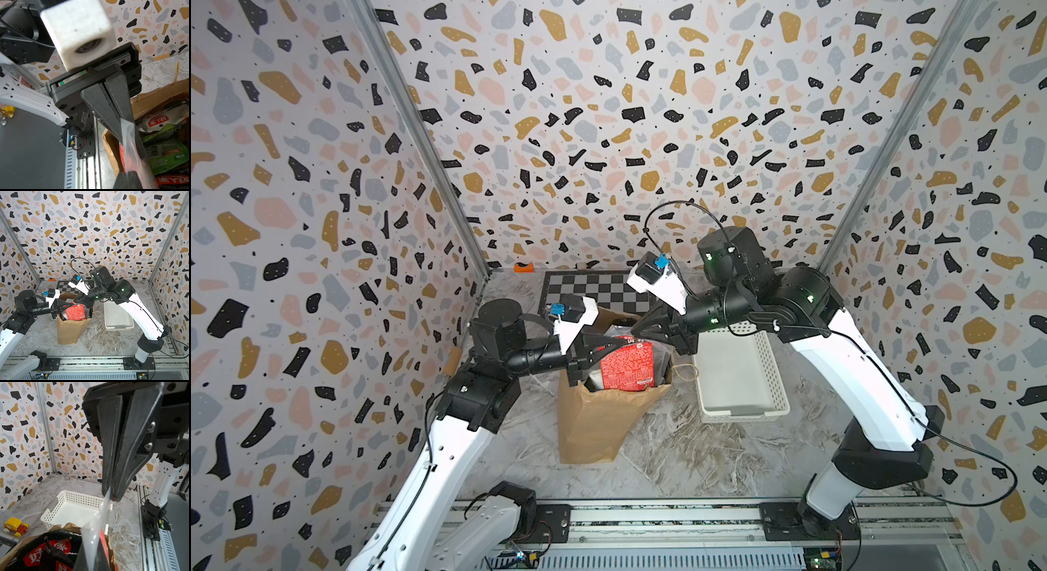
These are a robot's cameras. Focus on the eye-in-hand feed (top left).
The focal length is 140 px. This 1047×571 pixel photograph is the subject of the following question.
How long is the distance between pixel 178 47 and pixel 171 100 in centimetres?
51.6

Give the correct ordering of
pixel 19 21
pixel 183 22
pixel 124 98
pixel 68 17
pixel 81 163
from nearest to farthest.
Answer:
pixel 68 17, pixel 124 98, pixel 19 21, pixel 81 163, pixel 183 22

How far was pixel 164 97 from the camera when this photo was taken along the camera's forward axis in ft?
0.86

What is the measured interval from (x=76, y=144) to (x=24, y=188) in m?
0.22

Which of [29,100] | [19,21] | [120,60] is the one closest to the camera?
[120,60]

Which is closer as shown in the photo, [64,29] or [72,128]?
[64,29]

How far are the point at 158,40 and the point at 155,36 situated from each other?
0.03 meters

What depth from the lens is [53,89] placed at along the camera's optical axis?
149mm

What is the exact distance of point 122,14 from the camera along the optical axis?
1.828ft

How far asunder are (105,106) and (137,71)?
0.07 metres

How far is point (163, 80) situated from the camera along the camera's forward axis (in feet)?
1.91

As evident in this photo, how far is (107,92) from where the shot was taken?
139 mm

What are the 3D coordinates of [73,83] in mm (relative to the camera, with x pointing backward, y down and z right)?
(-145, -10, -19)

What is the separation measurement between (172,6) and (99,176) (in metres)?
0.66

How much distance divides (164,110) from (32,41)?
26.5cm

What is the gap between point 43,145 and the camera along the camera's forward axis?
24.80 inches

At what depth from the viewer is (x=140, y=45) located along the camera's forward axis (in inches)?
25.68

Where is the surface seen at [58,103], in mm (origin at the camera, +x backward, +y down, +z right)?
(-147, 9, -32)

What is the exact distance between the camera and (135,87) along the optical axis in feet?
0.59

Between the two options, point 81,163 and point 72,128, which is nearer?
point 72,128

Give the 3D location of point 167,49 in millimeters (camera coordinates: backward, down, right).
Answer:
(-666, -218, 379)

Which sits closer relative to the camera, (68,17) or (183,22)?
(68,17)

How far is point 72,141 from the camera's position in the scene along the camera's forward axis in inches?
22.69
